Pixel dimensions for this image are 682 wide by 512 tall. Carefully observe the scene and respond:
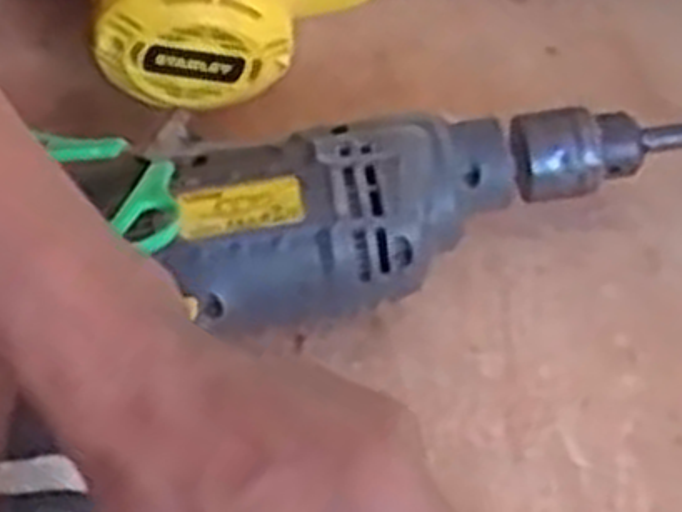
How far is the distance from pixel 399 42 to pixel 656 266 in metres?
0.180

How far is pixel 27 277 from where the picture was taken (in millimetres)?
360

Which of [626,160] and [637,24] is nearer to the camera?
[626,160]

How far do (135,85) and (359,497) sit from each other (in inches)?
11.58

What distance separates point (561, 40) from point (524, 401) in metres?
0.216

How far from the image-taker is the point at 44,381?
1.195 ft

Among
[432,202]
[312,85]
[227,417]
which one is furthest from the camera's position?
[312,85]

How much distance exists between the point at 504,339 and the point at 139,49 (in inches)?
8.01

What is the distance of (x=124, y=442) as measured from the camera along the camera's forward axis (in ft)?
1.198

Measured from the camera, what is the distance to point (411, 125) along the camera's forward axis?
0.571 meters

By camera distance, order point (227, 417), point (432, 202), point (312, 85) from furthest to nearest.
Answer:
point (312, 85) → point (432, 202) → point (227, 417)

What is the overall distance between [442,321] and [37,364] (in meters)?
0.260

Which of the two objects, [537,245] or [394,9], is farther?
[394,9]

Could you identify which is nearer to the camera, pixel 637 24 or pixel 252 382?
pixel 252 382

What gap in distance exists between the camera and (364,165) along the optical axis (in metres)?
0.556

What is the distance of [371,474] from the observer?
36.9 cm

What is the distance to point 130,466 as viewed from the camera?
36.3 cm

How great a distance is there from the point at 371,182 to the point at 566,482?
0.146 metres

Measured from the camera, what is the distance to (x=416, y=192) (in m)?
0.551

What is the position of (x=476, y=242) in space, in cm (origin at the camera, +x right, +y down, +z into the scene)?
(6.2, -0.6, 61.2)

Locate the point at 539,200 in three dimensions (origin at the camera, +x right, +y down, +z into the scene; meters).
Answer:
(0.090, -0.025, 0.600)

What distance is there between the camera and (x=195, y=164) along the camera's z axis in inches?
22.86

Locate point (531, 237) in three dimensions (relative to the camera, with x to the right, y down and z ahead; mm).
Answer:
(87, -8, 608)
